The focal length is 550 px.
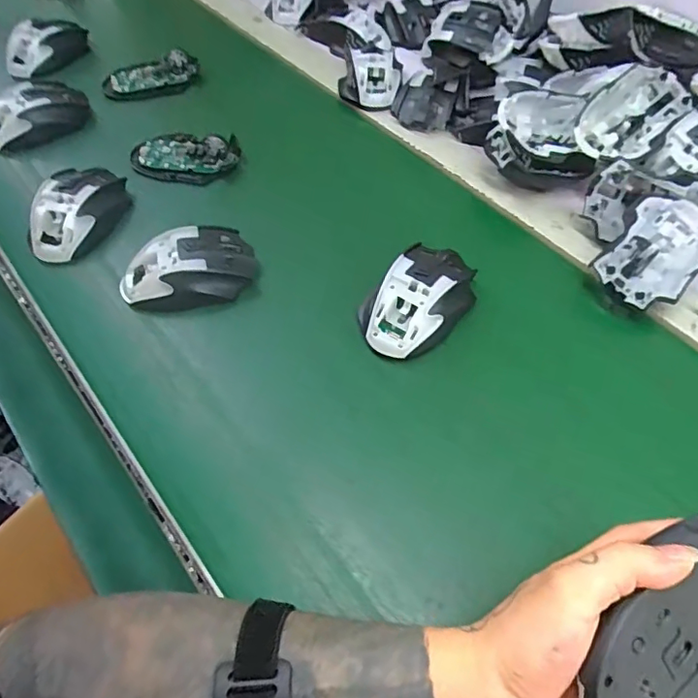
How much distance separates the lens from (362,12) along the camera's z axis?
71.3 cm

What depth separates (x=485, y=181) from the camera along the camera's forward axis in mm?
560

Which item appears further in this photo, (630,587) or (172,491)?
(172,491)

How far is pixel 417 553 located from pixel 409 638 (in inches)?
4.09

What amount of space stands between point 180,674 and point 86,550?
0.147 metres

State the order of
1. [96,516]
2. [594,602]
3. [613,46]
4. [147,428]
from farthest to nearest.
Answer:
1. [613,46]
2. [147,428]
3. [96,516]
4. [594,602]

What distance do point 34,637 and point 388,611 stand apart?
19.3 cm

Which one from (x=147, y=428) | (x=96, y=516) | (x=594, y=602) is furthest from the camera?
(x=147, y=428)

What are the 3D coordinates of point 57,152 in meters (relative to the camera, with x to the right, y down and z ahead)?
(-0.321, -0.217, 0.601)

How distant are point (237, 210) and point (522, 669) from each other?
17.24 inches

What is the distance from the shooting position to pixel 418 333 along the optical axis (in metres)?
0.435

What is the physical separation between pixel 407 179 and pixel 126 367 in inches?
13.03

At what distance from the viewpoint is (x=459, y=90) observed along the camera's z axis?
1.963ft

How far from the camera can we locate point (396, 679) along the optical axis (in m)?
0.250

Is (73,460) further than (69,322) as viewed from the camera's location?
No

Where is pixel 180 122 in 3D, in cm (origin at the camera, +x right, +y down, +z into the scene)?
(-19.3, -26.0, 62.6)

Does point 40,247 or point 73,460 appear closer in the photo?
point 73,460

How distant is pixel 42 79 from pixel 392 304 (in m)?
0.537

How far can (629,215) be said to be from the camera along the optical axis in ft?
1.528

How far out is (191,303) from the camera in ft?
1.554

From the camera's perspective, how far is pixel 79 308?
19.43 inches

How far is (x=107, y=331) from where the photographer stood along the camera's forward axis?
1.555 feet

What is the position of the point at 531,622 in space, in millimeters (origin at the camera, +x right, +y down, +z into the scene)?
(80, 121, 240)
